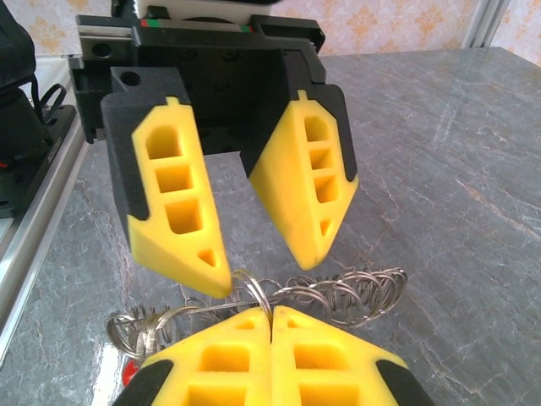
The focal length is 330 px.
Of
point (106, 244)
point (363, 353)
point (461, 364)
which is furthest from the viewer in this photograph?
point (106, 244)

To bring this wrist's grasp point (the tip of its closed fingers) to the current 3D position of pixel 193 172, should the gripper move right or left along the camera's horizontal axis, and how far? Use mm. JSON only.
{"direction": "left", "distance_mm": 26}

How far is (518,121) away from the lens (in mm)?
428

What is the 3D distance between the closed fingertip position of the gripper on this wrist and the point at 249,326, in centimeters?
1.5

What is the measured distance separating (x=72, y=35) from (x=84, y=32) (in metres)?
0.581

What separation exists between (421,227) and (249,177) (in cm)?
19.1

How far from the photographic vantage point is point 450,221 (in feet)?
0.973

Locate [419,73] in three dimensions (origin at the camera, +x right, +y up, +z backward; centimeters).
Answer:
(24.0, 20.9, -54.0)

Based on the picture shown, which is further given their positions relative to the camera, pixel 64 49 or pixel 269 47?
pixel 64 49

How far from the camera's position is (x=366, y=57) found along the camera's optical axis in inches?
23.08

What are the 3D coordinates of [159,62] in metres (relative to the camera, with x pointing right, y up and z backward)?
(-0.040, 0.048, -0.114)

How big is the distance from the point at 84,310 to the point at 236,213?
5.46 inches

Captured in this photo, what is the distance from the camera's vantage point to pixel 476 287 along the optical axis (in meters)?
0.247

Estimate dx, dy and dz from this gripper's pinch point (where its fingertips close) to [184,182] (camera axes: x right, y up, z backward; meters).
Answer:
(-0.030, 0.041, -0.016)

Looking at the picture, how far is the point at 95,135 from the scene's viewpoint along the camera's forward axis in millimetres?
138

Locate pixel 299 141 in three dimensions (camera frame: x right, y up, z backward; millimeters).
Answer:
(10, 22, -125)

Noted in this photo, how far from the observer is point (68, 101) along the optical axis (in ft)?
1.509

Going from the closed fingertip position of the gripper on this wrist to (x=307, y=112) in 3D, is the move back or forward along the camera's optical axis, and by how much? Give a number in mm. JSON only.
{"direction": "forward", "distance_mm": 34}

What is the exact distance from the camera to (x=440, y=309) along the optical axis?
0.765 feet

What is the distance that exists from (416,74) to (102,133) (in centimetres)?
53.3

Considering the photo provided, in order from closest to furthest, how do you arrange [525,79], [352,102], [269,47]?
[269,47] → [352,102] → [525,79]

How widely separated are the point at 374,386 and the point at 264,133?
0.373ft

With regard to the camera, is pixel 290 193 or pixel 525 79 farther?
pixel 525 79

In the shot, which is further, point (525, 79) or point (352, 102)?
point (525, 79)

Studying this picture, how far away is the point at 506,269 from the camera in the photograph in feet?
0.850

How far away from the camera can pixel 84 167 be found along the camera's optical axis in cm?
35.1

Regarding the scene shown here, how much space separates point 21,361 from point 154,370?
21.2 cm
